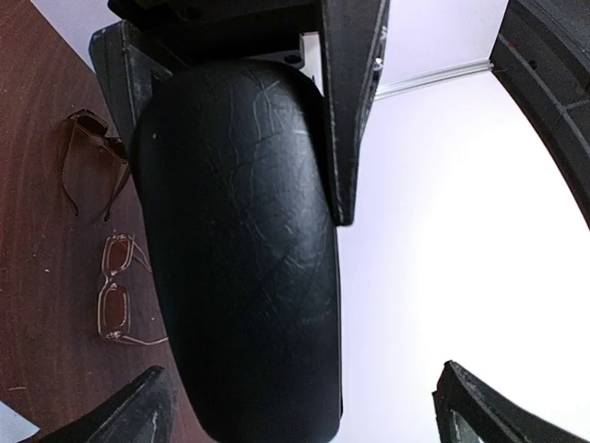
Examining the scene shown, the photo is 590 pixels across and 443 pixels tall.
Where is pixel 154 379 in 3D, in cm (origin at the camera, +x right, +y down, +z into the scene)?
(-4.6, 5.1, 8.3)

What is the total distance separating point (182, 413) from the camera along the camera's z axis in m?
0.390

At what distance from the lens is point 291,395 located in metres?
0.088

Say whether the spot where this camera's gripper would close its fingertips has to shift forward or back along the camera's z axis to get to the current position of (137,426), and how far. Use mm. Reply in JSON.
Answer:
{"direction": "back", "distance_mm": 22}

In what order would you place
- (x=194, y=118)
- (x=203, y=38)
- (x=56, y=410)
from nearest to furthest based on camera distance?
(x=194, y=118) < (x=203, y=38) < (x=56, y=410)

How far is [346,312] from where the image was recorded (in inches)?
24.64

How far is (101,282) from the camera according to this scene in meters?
0.339

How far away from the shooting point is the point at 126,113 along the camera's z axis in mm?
86

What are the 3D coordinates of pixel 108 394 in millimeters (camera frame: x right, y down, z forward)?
(-219, 200, 272)

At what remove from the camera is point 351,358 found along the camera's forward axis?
23.22 inches

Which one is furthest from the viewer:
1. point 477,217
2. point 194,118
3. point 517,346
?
point 477,217

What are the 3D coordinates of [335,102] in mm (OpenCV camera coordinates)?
(9, -30, 78)

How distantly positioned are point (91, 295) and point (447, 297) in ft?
2.094

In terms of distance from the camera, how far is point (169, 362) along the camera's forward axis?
0.420 m

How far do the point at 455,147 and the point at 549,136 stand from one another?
2.945 metres

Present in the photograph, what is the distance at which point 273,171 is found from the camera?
81 mm

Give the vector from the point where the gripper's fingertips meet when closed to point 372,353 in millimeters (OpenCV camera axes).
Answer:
(147, 217, 495)

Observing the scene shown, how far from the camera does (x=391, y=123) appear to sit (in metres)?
0.768

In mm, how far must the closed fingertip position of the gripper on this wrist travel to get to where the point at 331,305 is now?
29

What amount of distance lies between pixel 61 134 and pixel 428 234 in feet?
2.311

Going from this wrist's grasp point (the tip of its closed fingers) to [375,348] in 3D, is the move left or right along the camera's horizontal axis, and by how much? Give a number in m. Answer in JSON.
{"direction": "right", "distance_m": 0.153}

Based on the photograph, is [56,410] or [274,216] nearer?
[274,216]

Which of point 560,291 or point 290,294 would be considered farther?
point 560,291

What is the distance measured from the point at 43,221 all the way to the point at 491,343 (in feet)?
2.604

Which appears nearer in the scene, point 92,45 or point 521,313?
point 92,45

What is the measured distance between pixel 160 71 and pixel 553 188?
891 mm

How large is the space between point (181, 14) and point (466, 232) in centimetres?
70.1
